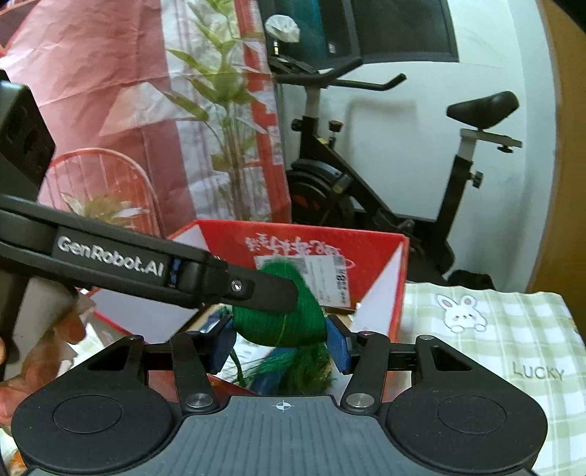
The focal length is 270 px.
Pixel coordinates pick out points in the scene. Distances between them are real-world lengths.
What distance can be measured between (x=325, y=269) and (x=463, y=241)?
969 mm

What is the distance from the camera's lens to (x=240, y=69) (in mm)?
737

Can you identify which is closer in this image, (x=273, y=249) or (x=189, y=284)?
(x=189, y=284)

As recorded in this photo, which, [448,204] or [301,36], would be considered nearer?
[448,204]

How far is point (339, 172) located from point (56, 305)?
100.6cm

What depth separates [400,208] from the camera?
1129 mm

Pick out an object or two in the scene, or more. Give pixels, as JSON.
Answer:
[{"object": "green tassel", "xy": [300, 370]}]

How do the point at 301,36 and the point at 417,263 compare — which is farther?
the point at 301,36

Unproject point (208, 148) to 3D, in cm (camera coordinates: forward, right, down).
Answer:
(76.2, -21.8, -32.5)

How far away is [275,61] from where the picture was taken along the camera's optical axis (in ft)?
2.752

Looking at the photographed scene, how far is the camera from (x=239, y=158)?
85.2 cm

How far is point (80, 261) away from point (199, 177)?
0.771 metres

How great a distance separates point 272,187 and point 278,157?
0.377 feet

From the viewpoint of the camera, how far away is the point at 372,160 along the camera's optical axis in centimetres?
112.6

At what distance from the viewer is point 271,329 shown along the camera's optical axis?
13.6 centimetres

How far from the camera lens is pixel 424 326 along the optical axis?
324mm

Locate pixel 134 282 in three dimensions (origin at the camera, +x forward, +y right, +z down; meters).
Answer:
(0.072, -0.043, 0.008)

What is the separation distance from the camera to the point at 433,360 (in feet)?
0.244
